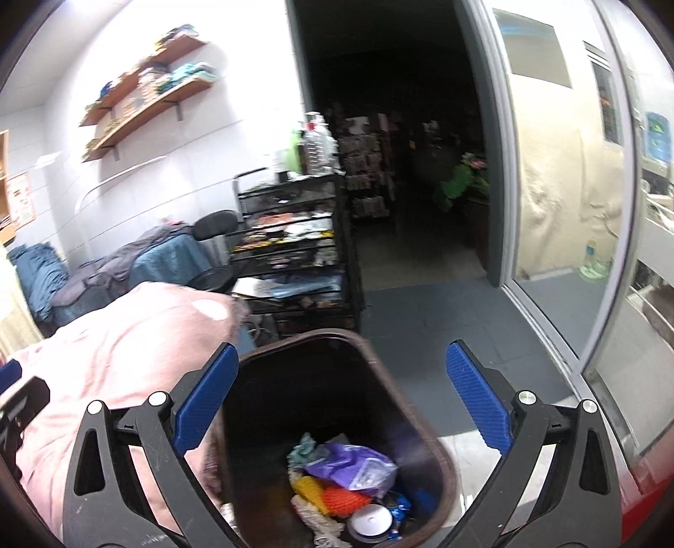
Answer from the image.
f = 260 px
In the real scene, the surface at column 242, row 154 and the surface at column 261, row 303 are separated by 87.1 cm, point to point.
From the camera's viewpoint, the closer of the surface at column 261, row 303 and the surface at column 242, row 154 is the surface at column 261, row 303.
The 3D distance between the surface at column 162, row 202 and the surface at column 360, row 263 comes to 159.5 cm.
Judging by eye, the surface at column 306, row 156 is 79.3 cm from the camera.
From the lens, the surface at column 162, row 202 is about 133.8 cm away.
From the lens, the surface at column 165, row 226 is about 118.1 cm away.
The surface at column 360, row 263 is at a depth of 217.0 cm.
